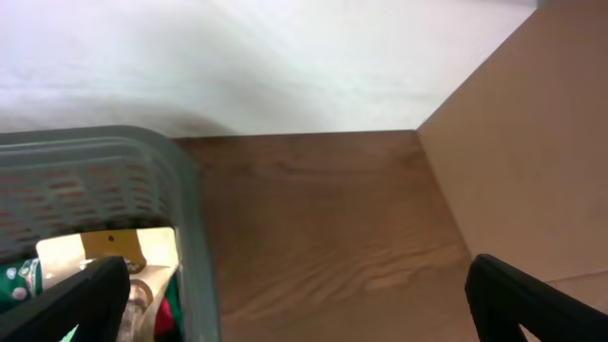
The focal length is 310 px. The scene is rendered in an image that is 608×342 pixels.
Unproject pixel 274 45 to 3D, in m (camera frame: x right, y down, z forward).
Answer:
(-0.041, -0.189, 0.466)

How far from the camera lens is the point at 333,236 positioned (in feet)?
1.990

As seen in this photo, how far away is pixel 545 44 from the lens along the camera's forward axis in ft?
1.623

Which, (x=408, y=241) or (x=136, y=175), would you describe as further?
(x=408, y=241)

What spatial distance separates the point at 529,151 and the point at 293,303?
19.14 inches

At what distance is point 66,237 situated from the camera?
1.157 ft

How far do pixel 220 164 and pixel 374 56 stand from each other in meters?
0.355

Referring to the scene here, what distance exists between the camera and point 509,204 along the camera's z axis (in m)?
0.572

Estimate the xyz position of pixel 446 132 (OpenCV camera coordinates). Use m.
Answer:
(0.335, -0.086, 0.712)

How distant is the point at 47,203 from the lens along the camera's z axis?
1.065ft

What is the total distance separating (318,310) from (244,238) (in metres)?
0.180

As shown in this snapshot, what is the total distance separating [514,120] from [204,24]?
0.543 m

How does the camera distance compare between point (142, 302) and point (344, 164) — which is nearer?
point (142, 302)

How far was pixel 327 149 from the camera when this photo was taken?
707 mm

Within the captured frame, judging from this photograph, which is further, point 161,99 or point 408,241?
point 408,241

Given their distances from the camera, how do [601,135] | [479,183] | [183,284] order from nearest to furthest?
[183,284] → [601,135] → [479,183]

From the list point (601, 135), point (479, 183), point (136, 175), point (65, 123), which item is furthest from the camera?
point (479, 183)

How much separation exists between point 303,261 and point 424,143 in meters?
0.444

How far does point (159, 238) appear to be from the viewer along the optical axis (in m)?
0.352

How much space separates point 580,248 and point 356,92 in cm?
44.6

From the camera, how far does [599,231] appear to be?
44.4cm

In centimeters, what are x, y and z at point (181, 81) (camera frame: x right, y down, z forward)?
(-19.1, -14.2, 49.2)

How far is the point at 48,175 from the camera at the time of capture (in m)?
0.291
